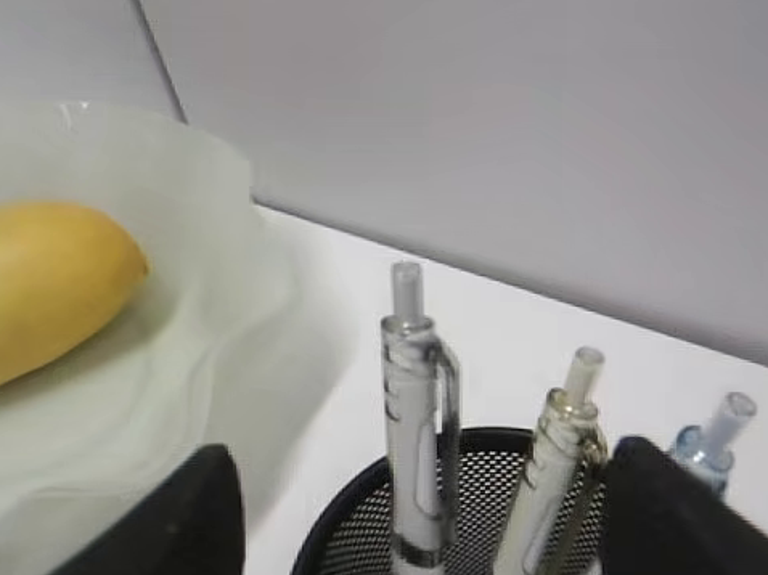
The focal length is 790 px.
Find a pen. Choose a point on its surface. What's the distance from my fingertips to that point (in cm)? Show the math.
Where the fingertips would meet: pixel (424, 501), depth ~ 12.1 cm
Pen: pixel (420, 362), depth ~ 14.0 cm
Forward = object depth - fingertip depth = 14.0 - 12.1 = 1.9 cm
Right of the fingertips ~ -0.1 cm
Down from the fingertips ~ -2.1 cm
Total distance = sqrt(forward**2 + right**2 + down**2) = sqrt(1.9**2 + (-0.1)**2 + (-2.1)**2) = 2.8 cm
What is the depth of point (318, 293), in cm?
32.0
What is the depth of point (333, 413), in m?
0.287
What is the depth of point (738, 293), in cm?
27.1
